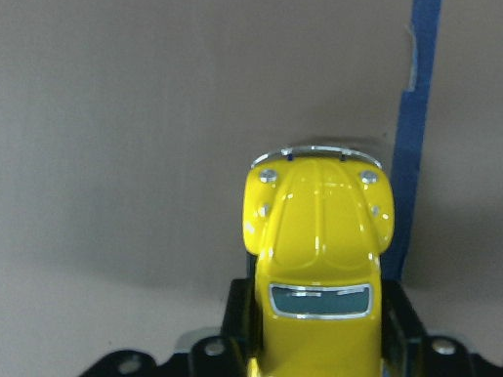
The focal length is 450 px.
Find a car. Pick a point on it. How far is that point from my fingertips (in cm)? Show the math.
Where the fingertips would meet: pixel (314, 306), depth: about 16.0 cm
Car: pixel (318, 201), depth: about 13.8 cm
Ahead = object depth - fingertip depth = 13.8 - 16.0 = -2.2 cm
Right of the fingertips: about 0.0 cm
Down from the fingertips: about -4.0 cm
Distance = sqrt(ahead^2 + right^2 + down^2) = sqrt((-2.2)^2 + 0.0^2 + (-4.0)^2) = 4.6 cm
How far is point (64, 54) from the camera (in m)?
0.160
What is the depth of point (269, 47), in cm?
16.0
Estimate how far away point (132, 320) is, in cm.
17.1
